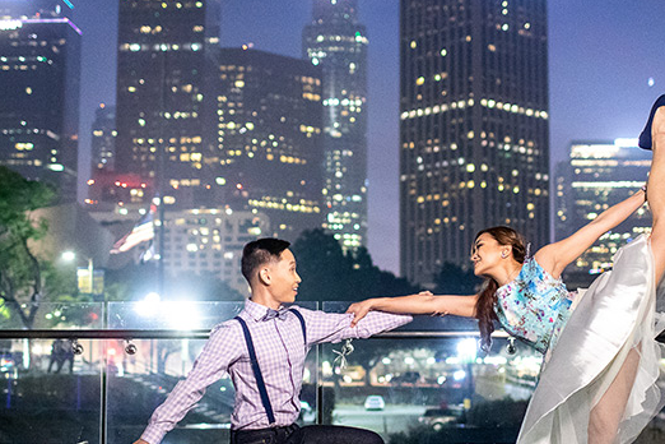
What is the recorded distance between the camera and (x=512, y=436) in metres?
7.68

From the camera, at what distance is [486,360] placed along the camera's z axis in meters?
7.82

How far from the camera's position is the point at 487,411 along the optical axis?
25.9 ft

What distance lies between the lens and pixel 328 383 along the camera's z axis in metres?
7.73

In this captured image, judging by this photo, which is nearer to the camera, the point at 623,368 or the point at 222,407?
the point at 623,368

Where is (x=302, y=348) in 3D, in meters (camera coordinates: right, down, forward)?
(-0.16, 0.70, 5.17)

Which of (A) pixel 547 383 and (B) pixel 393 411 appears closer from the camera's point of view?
(A) pixel 547 383

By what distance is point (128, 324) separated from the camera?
7.79 meters

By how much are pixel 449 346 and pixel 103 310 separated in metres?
2.88

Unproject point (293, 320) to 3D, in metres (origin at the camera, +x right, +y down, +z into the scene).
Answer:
(-0.21, 0.54, 5.12)

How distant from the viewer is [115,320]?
783 centimetres

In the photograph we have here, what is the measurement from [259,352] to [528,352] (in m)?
3.47

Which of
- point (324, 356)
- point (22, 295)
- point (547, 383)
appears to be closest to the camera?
point (547, 383)

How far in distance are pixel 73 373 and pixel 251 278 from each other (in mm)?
3961

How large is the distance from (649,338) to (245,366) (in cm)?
218

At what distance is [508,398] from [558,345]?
3.14 meters

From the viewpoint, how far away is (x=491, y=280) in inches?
206

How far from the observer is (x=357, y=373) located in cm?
802

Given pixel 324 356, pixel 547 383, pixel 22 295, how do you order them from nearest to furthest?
1. pixel 547 383
2. pixel 324 356
3. pixel 22 295

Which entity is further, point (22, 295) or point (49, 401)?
point (22, 295)

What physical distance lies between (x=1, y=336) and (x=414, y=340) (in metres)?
3.34

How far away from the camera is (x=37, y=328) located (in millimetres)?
8161

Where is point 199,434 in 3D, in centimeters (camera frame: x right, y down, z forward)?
(-115, 186, 830)
